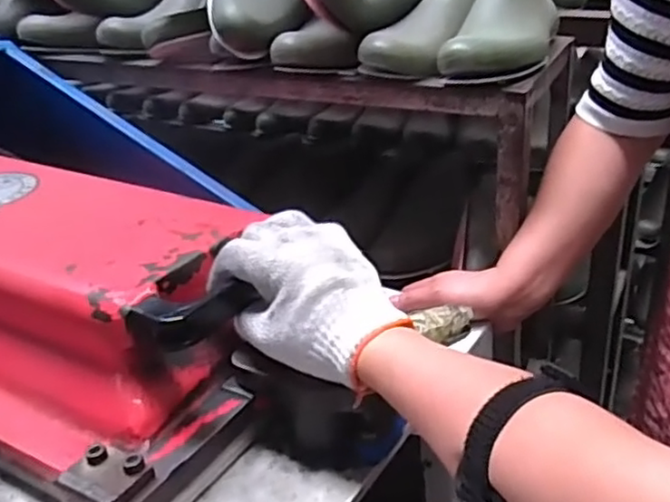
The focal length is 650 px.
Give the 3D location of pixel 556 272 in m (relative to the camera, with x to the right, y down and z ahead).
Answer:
(0.216, 0.021, 0.613)

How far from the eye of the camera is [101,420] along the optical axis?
1.571 ft

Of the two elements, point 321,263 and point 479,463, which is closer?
point 479,463

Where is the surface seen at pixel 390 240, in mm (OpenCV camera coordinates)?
(71, -13, 811)

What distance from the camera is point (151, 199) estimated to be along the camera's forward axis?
60.5cm

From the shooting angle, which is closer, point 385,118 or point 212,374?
point 212,374

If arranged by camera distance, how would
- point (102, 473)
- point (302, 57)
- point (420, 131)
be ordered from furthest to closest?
point (420, 131) > point (302, 57) > point (102, 473)

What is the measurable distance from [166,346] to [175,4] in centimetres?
56.2

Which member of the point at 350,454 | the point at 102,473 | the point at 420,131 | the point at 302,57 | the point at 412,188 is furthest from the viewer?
the point at 420,131

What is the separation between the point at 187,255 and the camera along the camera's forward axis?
50.5 centimetres

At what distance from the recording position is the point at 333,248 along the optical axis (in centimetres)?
47.9

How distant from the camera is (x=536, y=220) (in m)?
0.636

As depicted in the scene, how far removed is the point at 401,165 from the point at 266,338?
54.2 centimetres

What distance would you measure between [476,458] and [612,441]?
0.074 meters

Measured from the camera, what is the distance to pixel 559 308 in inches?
39.66

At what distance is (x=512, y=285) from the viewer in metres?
0.596

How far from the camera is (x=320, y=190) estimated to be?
922 mm

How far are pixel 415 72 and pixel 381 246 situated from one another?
0.788 ft

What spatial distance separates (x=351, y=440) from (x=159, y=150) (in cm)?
45.0

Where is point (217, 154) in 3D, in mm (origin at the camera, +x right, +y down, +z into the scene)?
(-176, -149, 1046)

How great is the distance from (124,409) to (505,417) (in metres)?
0.283

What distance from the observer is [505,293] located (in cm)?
59.4

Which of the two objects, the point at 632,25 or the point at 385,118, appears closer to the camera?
the point at 632,25
